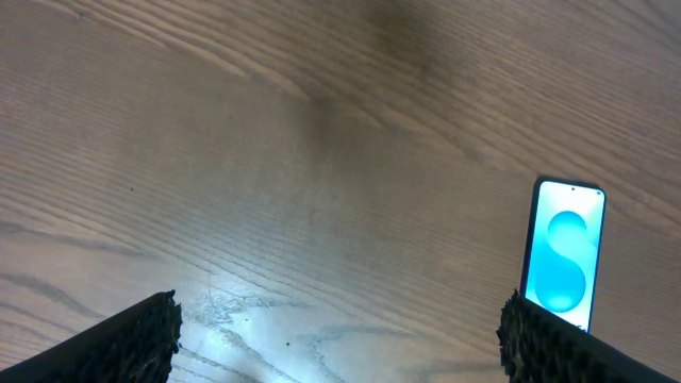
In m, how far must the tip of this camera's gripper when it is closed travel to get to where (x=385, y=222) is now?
0.240

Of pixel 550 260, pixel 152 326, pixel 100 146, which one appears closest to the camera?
pixel 152 326

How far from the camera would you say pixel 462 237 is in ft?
1.117

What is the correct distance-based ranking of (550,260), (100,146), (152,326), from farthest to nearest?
(550,260)
(100,146)
(152,326)

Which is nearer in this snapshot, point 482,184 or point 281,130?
point 281,130

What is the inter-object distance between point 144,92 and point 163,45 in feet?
0.152

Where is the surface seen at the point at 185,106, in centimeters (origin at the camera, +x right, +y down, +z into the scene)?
(-14.4, -7.7, 31.3)

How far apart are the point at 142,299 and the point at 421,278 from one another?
25.7 centimetres

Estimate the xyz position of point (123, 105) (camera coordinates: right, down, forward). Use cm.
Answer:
(-19.7, -7.7, 30.7)

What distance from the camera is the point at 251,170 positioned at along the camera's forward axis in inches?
12.55

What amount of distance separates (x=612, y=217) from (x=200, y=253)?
41.6 centimetres

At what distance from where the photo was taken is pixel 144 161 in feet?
1.011

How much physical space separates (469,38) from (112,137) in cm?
35.2

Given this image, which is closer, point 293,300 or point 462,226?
point 293,300

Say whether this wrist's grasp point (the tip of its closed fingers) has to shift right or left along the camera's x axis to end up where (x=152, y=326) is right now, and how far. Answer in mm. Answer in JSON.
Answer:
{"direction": "left", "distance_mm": 47}

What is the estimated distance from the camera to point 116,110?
0.306 m

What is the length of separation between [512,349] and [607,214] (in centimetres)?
35.0

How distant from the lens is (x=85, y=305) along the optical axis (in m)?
0.299

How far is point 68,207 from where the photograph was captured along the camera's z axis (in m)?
0.300

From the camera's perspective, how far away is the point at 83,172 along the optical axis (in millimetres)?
302

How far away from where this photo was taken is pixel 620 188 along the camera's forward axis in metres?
0.362

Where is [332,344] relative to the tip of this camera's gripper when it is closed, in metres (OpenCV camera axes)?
(-0.009, 0.109, 0.228)

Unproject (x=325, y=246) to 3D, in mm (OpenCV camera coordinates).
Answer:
(-17, 51, 325)

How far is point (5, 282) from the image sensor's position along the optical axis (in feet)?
0.960

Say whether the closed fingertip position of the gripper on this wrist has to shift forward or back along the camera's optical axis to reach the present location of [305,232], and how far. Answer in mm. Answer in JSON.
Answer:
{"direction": "forward", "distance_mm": 228}

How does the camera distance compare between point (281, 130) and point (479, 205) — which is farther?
point (479, 205)

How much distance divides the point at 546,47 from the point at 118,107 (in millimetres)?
422
